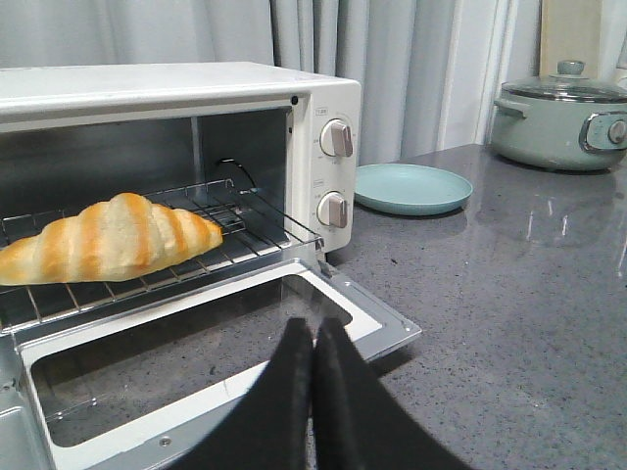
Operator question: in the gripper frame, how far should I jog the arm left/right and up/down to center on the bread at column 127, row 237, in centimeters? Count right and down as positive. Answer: [-12.4, 5.8]
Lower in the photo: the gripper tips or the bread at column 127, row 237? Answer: the gripper tips
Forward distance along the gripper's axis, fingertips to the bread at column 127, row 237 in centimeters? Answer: 20.9
